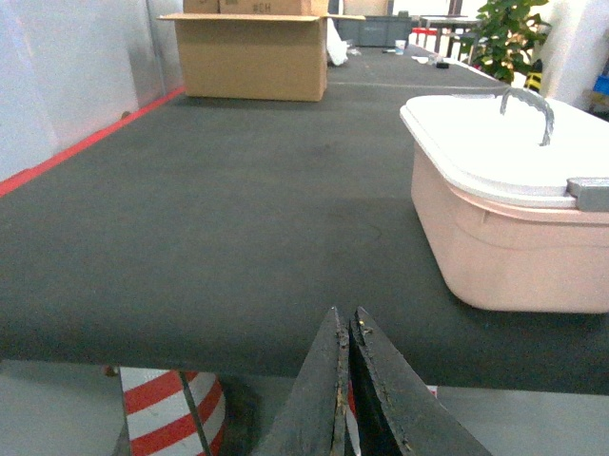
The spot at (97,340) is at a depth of 419mm.
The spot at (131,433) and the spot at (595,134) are 1031mm apart.
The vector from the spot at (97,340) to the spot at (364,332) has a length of 423mm.
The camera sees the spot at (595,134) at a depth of 430mm.
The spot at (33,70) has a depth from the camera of 780mm.
